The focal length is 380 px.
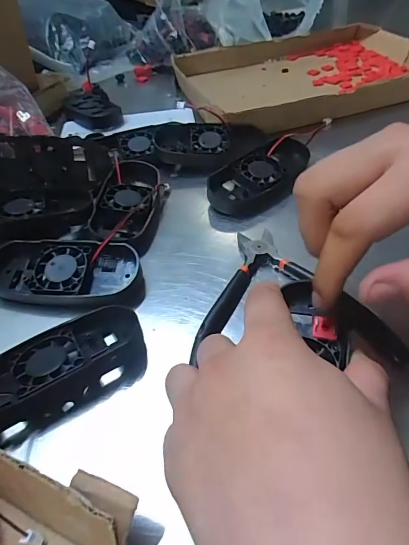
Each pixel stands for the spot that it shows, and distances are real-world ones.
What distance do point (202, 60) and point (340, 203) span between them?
0.491 m

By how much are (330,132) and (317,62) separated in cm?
22.0

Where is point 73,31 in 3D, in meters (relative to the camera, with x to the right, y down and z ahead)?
(-0.205, -0.378, 0.604)

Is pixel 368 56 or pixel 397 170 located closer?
pixel 397 170

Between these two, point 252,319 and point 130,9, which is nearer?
point 252,319

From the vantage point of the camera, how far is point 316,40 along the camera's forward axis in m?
0.595

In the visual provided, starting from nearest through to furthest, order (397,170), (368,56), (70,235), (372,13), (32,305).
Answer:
(397,170) < (32,305) < (70,235) < (368,56) < (372,13)

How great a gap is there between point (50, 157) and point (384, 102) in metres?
0.388

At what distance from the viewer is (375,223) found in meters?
0.164

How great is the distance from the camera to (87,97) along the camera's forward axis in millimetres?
511

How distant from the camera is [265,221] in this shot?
327 mm

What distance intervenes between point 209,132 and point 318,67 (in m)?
0.275

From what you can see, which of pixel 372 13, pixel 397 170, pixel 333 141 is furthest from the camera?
pixel 372 13

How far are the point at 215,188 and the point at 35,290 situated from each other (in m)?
0.177

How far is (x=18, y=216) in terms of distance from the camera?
30.4 centimetres

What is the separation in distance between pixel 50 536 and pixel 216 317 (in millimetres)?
143

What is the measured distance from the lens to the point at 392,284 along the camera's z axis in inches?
6.41

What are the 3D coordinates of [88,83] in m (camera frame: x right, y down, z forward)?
(-0.170, -0.275, 0.560)

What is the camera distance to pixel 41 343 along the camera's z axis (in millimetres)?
237

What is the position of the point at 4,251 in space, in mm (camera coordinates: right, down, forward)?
(-157, -16, 299)

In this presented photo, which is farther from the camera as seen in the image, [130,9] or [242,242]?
[130,9]

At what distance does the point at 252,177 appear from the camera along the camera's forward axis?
0.345 meters

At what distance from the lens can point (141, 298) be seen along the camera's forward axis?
0.902ft
